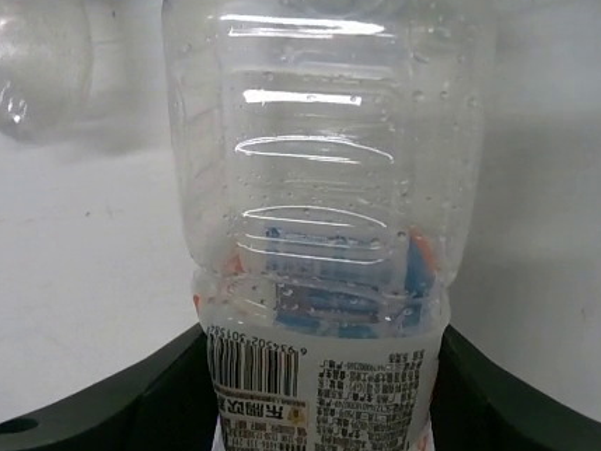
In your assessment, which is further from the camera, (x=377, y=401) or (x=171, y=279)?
(x=171, y=279)

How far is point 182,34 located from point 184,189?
0.05 meters

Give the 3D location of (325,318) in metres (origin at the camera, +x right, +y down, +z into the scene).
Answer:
(0.006, 0.020, 0.117)

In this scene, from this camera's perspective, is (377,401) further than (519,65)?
No

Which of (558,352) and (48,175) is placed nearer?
(558,352)

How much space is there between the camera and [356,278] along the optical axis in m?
0.12

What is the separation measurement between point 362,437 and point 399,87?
9.3cm

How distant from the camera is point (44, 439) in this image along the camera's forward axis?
0.07 meters

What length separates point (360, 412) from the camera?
115 mm

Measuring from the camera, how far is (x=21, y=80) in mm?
150

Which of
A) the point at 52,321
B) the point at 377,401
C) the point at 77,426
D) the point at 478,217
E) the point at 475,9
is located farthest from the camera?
the point at 52,321

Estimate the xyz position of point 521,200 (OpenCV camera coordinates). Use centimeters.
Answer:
(6.8, -0.8, 16.4)

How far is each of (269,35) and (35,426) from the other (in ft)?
0.38

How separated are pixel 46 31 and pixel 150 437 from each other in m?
0.12

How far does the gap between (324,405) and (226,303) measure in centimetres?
3.1

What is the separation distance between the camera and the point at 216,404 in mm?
128

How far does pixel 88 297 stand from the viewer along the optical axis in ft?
0.70

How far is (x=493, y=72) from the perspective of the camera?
0.15 metres

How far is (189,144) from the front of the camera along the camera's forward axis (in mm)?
176

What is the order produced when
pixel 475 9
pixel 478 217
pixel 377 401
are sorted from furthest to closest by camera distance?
pixel 478 217, pixel 475 9, pixel 377 401

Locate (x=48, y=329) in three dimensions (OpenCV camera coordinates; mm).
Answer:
(-100, 42, 225)

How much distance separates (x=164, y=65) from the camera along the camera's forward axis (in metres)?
0.17
